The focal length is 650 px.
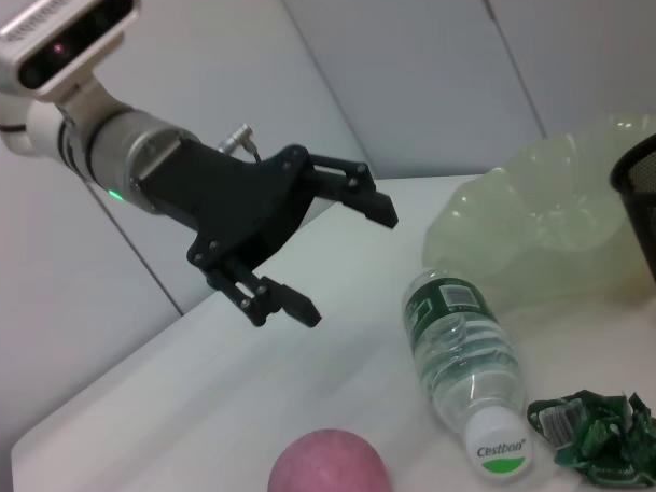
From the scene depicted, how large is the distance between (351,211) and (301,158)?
0.54m

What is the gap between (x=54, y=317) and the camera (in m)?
0.83

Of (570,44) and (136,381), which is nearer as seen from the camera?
(570,44)

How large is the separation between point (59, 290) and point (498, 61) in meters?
0.58

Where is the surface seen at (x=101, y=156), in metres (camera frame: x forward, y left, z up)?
(0.411, 0.141, 0.056)

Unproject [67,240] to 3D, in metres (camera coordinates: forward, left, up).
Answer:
(0.827, 0.326, 0.007)

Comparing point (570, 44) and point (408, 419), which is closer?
point (408, 419)

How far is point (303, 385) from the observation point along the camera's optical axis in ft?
1.81

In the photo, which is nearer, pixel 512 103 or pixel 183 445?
pixel 183 445

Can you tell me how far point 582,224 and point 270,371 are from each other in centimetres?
30.3

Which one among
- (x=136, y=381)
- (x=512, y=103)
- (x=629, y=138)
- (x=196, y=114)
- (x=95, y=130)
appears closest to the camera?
(x=95, y=130)

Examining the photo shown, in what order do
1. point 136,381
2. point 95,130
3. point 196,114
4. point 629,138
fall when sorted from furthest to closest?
1. point 196,114
2. point 136,381
3. point 629,138
4. point 95,130

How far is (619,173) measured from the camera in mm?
355

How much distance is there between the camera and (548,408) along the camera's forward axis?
13.29 inches

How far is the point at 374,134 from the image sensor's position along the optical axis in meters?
0.94

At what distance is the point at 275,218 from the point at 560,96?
0.36 m

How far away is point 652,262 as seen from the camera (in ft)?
1.14

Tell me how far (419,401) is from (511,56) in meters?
0.35

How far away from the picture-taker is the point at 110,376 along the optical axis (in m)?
0.83

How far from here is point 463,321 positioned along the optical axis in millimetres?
397

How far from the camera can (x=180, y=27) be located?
86.6 centimetres

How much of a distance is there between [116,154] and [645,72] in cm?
39.6

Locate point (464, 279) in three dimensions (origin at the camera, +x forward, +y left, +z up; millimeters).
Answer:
(460, -97, -24)
